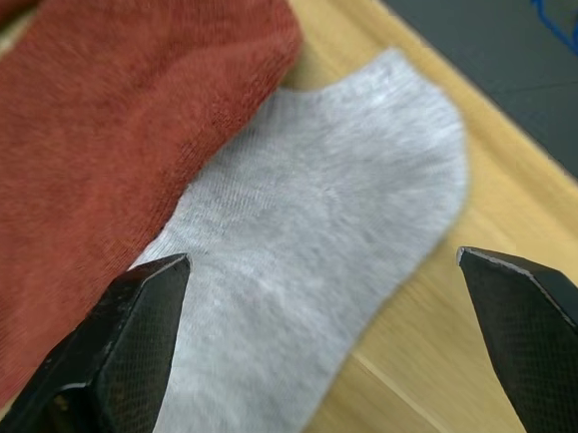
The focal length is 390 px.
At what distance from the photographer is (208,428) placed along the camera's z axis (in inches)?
5.01

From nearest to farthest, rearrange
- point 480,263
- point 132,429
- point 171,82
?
point 132,429, point 480,263, point 171,82

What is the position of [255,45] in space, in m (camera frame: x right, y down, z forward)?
(-0.010, -0.051, 0.116)

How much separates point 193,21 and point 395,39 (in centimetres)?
6.8

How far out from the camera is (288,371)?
0.428 ft

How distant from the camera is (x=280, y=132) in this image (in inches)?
4.99

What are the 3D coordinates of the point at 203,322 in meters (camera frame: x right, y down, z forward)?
(-0.028, 0.035, 0.127)

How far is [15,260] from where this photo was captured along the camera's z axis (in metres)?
0.121

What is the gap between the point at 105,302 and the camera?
7.2 cm

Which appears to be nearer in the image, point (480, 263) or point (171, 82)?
point (480, 263)

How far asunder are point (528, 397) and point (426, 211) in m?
0.068

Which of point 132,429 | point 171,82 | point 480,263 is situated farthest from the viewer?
point 171,82

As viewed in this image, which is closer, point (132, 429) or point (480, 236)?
point (132, 429)

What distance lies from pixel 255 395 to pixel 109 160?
90 millimetres

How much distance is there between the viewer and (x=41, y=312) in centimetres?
12.2

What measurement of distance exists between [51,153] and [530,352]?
13.9cm

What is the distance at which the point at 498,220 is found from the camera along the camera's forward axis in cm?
13.4

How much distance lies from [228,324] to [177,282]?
39 mm

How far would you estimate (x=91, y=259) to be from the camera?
0.123m

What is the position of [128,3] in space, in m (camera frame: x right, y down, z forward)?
(-0.051, -0.068, 0.123)

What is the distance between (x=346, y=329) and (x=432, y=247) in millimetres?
41

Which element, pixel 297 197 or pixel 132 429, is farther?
pixel 297 197

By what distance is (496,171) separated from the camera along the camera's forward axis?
0.134 m
